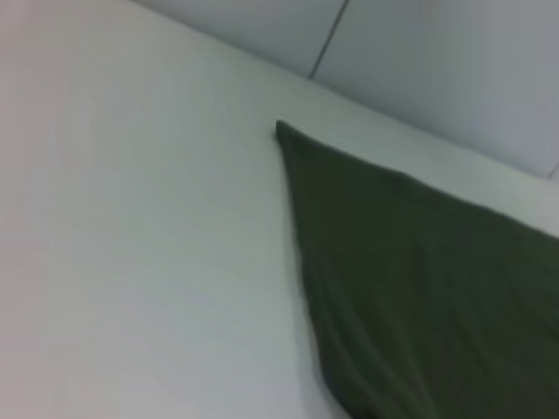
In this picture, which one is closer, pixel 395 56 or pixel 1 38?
pixel 1 38

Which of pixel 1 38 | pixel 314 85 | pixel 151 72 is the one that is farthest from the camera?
pixel 314 85

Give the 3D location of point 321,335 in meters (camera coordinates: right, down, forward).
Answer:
(0.023, 0.068, 0.353)

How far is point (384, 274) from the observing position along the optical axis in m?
0.456

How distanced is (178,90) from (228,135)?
86mm

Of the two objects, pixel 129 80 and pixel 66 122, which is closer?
pixel 66 122

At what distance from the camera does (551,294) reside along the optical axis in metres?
0.565

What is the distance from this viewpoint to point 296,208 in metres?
0.494

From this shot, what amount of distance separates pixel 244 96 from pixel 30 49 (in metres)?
0.233

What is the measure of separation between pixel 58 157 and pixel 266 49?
0.545 meters

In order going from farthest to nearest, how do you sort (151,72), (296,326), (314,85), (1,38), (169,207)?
1. (314,85)
2. (151,72)
3. (1,38)
4. (169,207)
5. (296,326)

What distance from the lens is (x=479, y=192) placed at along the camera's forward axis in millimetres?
772

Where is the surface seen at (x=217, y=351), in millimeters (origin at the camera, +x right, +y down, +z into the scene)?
(-29, 66, 304)

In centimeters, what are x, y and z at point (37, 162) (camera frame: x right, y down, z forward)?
(-14.3, -2.8, 38.9)

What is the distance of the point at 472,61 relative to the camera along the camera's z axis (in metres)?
0.928

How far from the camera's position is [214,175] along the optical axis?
487 mm

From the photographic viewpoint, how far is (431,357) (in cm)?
38.2

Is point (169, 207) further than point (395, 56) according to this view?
No

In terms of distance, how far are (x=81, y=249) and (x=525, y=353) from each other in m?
0.294

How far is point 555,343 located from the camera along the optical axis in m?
0.478

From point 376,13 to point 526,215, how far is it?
0.332 metres

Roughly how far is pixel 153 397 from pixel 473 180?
629 millimetres

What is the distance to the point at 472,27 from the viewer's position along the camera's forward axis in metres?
0.911
